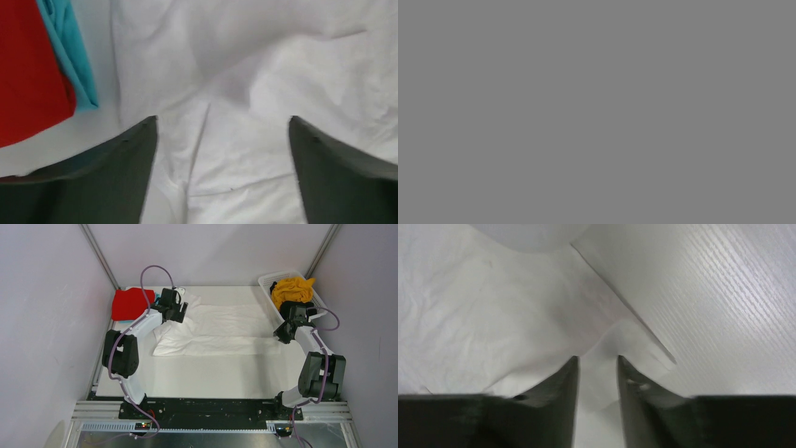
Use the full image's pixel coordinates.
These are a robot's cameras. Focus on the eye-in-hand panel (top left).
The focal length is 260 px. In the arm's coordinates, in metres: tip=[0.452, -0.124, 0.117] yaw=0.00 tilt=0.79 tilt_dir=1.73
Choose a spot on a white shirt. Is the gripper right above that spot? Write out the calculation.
White shirt: pixel (306, 34)
Going straight down, the gripper lands at: (241, 98)
Gap right in the image ≈ 0.059 m
Gap up in the image ≈ 0.060 m
Image right, in the arm's axes = (cos(yaw), sin(yaw)) = (cos(0.00), sin(0.00)) = (1.000, 0.000)
Image up, in the arm's axes = (-sin(yaw), cos(yaw)) = (0.000, 1.000)
Move = gap right × image right + gap up × image up = 0.059 × (1.000, 0.000) + 0.060 × (0.000, 1.000) = (0.059, 0.060) m
New position = tip + move = (0.452, -0.124) + (0.059, 0.060) = (0.511, -0.064) m
Length of the move = √(0.059² + 0.060²) = 0.084 m
Lined up (within 0.02 m)? 0.084 ≥ 0.02, so no
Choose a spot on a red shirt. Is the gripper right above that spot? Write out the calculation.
Red shirt: pixel (8, 46)
Going straight down, the gripper lands at: (241, 98)
Gap right in the image ≈ -0.201 m
Gap up in the image ≈ 0.049 m
Image right, in the arm's axes = (cos(yaw), sin(yaw)) = (cos(0.00), sin(0.00)) = (1.000, 0.000)
Image up, in the arm's axes = (-sin(yaw), cos(yaw)) = (0.000, 1.000)
Move = gap right × image right + gap up × image up = -0.201 × (1.000, 0.000) + 0.049 × (0.000, 1.000) = (-0.201, 0.049) m
New position = tip + move = (0.452, -0.124) + (-0.201, 0.049) = (0.251, -0.075) m
Length of the move = √((-0.201)² + 0.049²) = 0.207 m
Lined up (within 0.02 m)? 0.207 ≥ 0.02, so no
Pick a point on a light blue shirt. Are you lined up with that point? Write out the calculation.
Light blue shirt: pixel (57, 15)
Going straight down, the gripper lands at: (241, 98)
Gap right in the image ≈ -0.176 m
Gap up in the image ≈ 0.080 m
Image right, in the arm's axes = (cos(yaw), sin(yaw)) = (cos(0.00), sin(0.00)) = (1.000, 0.000)
Image up, in the arm's axes = (-sin(yaw), cos(yaw)) = (0.000, 1.000)
Move = gap right × image right + gap up × image up = -0.176 × (1.000, 0.000) + 0.080 × (0.000, 1.000) = (-0.176, 0.080) m
New position = tip + move = (0.452, -0.124) + (-0.176, 0.080) = (0.276, -0.044) m
Length of the move = √((-0.176)² + 0.080²) = 0.193 m
Lined up (within 0.02 m)? 0.193 ≥ 0.02, so no
